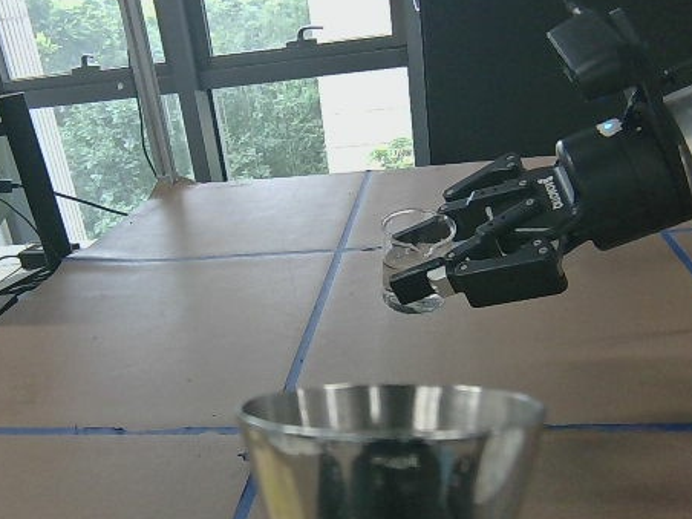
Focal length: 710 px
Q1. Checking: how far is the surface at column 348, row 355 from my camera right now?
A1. 67.8cm

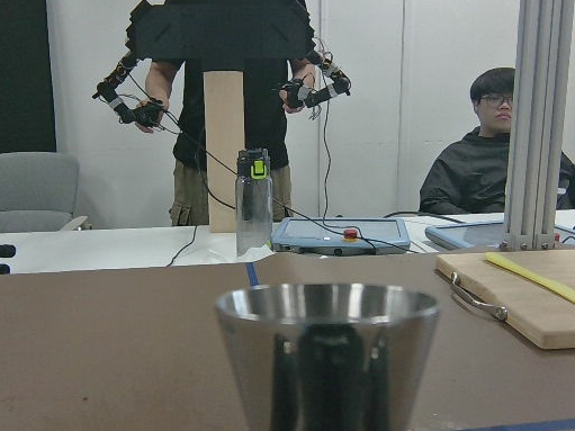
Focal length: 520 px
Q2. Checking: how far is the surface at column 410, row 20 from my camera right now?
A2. 260.2cm

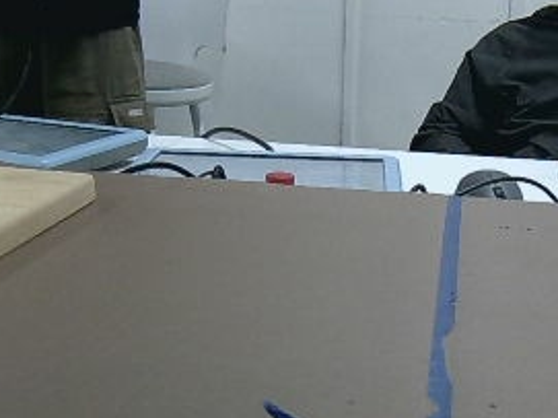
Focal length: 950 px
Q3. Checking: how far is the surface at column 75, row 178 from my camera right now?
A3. 62.9cm

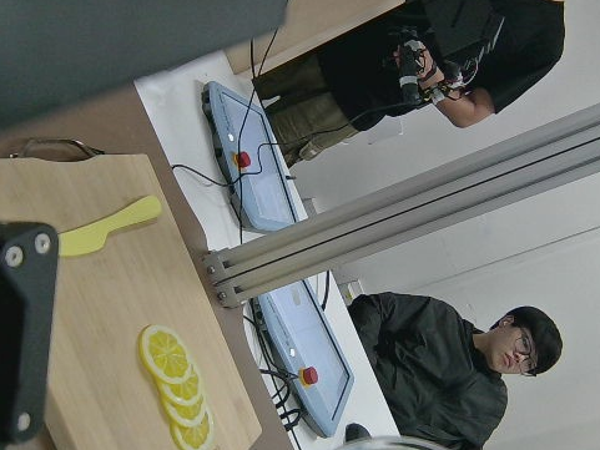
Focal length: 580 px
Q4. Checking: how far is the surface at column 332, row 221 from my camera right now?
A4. 62.1cm

